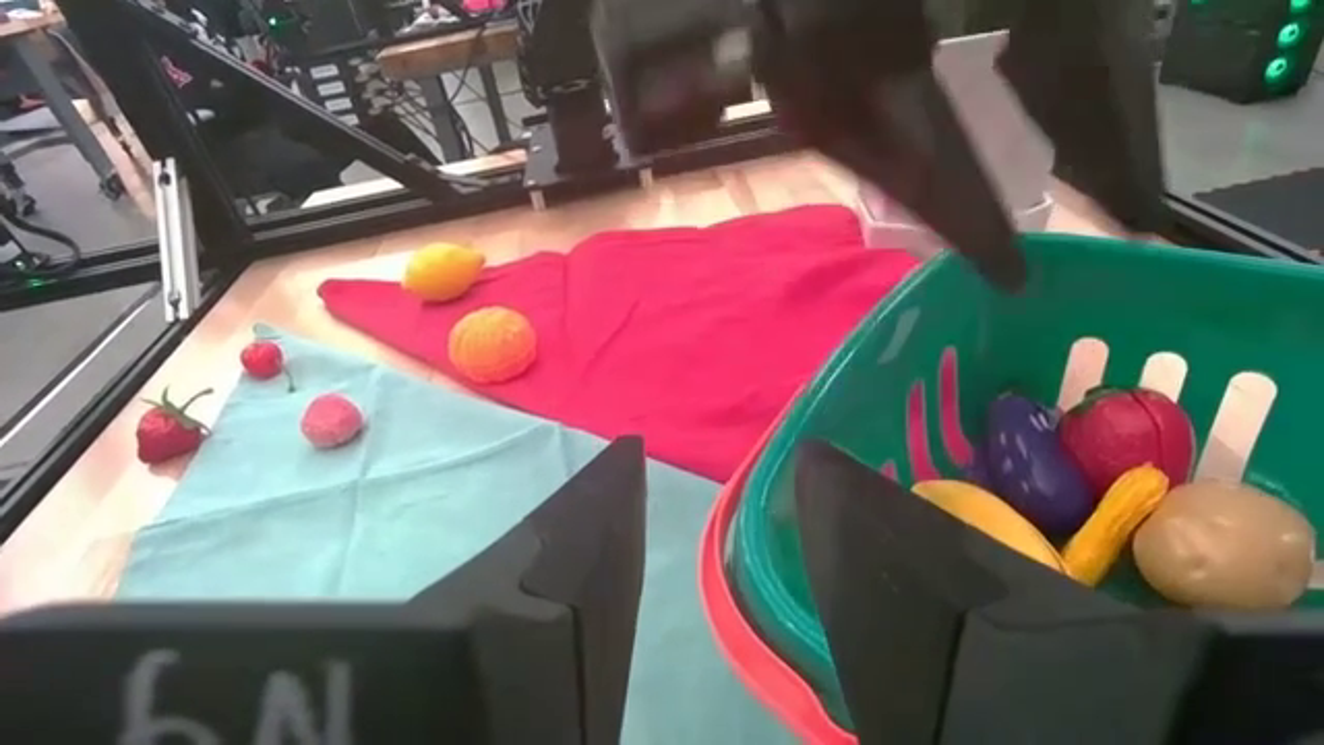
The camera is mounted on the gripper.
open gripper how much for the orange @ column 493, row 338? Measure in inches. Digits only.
2.0
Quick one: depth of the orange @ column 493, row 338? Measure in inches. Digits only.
15.9
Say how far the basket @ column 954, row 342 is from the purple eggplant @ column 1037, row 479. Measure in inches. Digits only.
2.4
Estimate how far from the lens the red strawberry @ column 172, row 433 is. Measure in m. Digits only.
0.398
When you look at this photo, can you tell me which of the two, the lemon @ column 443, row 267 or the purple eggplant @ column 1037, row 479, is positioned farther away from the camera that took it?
lemon
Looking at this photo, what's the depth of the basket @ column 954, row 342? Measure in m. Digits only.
0.275
